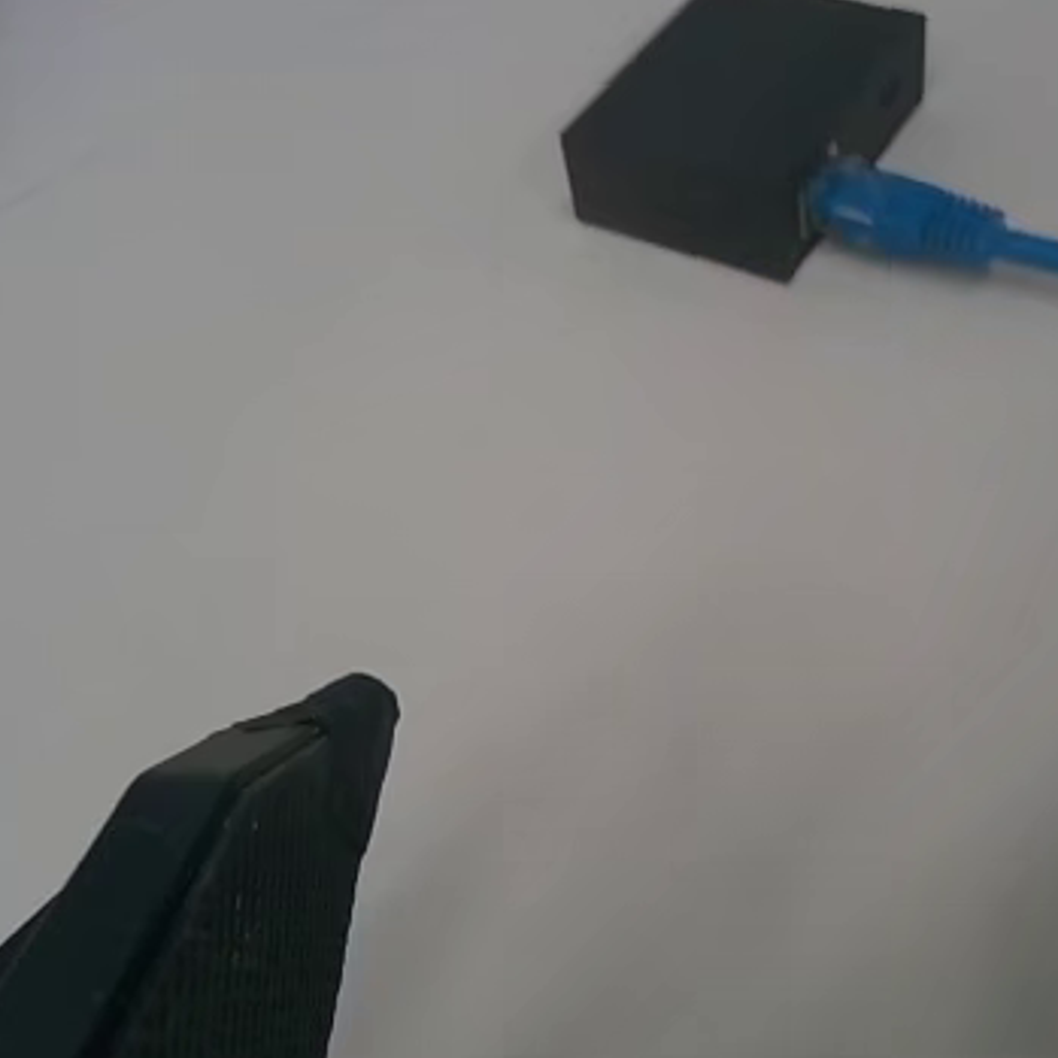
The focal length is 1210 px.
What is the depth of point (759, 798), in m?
0.15
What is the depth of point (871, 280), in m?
0.21
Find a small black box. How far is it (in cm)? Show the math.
Location: (768, 80)
Opposite edges: (616, 77), (874, 155)
Size in pixels = √((874 − 616)² + (155 − 77)²) = 270 px
True size ≈ 5.1 cm
Distance from the camera = focal length × true size ÷ size in pixels = 1210 × 5.1 ÷ 270 = 22.9 cm
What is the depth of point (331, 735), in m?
0.09
